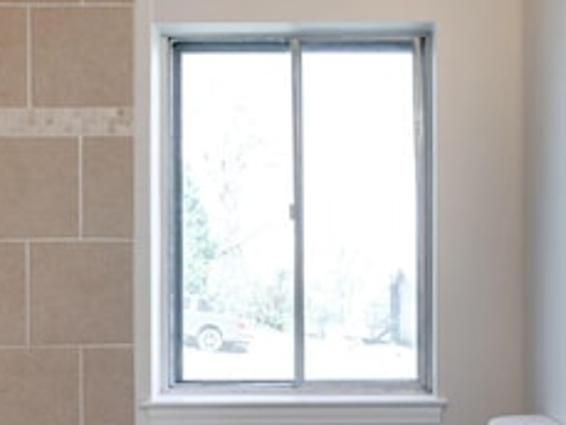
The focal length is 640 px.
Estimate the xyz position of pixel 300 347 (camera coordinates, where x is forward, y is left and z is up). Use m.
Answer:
(2.04, -0.06, -0.45)

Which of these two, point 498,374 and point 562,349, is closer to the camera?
point 562,349

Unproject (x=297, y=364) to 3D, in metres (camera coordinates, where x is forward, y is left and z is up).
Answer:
(2.04, -0.06, -0.50)

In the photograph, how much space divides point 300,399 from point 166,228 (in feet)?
2.30

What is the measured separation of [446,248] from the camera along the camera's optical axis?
1899mm

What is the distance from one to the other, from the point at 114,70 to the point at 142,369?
0.90m

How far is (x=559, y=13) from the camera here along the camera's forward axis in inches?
63.4

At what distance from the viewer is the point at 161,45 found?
215cm

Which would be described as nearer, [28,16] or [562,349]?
[562,349]

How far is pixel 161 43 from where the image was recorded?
84.8 inches

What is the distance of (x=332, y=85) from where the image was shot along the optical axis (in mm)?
2160

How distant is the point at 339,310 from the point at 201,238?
1.68 feet

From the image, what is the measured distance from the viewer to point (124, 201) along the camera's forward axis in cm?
199

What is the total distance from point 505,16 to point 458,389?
1138 millimetres

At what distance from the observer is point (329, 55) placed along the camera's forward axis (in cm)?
217

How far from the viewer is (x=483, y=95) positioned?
1.95 metres

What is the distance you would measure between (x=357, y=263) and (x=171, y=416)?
749 millimetres

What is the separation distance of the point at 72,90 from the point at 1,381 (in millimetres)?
900

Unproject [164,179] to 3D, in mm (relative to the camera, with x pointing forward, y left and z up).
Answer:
(2102, 364, 91)

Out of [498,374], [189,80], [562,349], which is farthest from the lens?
[189,80]

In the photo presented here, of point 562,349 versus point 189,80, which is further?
point 189,80

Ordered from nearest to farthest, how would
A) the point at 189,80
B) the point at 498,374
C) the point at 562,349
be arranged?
the point at 562,349 < the point at 498,374 < the point at 189,80

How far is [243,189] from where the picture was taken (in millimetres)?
2143
